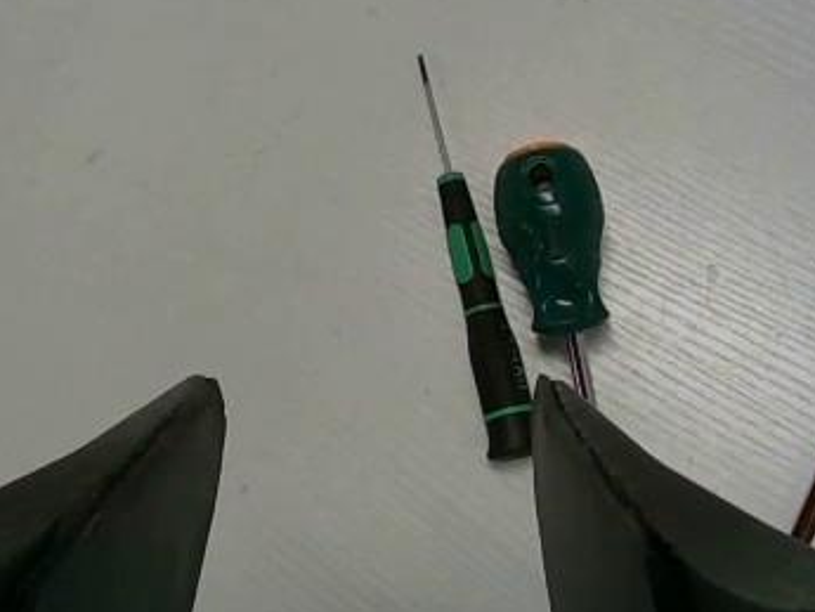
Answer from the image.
<question>Imagine arms parked at each side of the frame. Which arm, right or left, would need to stretch less to reach the stubby green screwdriver located at (546,197)?</question>
<answer>right</answer>
<question>Quick one, camera's view: which side of the stubby green screwdriver located at (546,197) is closer to the gripper, right or left?</question>
<answer>left</answer>
